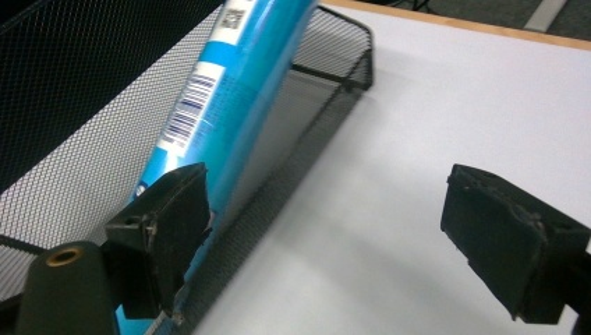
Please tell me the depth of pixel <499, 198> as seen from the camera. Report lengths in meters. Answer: I'd estimate 0.070 meters.
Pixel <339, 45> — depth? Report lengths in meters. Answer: Roughly 0.272 meters.
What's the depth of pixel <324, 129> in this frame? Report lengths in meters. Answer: Close to 0.266 meters.
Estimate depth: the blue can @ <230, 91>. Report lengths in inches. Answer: Around 7.5 inches.
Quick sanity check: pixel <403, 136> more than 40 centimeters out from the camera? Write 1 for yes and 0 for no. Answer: 0
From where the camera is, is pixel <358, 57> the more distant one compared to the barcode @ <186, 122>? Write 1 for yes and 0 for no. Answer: 1
